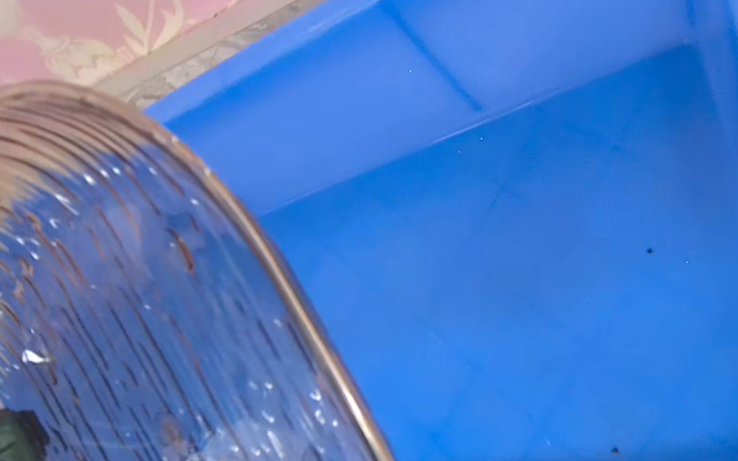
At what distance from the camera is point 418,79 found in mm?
248

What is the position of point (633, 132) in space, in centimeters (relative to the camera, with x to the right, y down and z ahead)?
(10.9, -3.7, 23.7)

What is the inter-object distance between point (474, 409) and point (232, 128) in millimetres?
157

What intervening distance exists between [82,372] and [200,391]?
1.60 inches

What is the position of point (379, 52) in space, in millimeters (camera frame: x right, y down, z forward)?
(5, -64, 233)

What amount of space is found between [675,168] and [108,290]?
0.202 metres

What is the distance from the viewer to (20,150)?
5.83 inches

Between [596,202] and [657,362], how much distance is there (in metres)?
0.065

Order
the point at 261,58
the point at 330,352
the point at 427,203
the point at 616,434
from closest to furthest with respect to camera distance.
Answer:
the point at 330,352
the point at 616,434
the point at 261,58
the point at 427,203

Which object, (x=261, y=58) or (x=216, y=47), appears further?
(x=216, y=47)

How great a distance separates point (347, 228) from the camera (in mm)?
312

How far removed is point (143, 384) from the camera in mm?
154

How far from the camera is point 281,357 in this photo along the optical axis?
0.122 m

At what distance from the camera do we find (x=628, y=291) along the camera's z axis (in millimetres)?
224

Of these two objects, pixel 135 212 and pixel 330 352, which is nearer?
pixel 330 352

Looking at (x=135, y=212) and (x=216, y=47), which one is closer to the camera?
(x=135, y=212)

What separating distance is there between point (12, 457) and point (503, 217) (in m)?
0.195

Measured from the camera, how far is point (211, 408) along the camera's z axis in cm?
14.1

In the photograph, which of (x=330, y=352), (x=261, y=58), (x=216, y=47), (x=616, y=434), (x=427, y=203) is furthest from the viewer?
(x=216, y=47)

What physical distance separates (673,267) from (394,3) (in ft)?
0.453

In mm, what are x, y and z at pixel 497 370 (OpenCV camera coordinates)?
(56, 57, 247)

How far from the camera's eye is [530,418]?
0.235 metres

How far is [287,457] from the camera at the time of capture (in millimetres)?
126
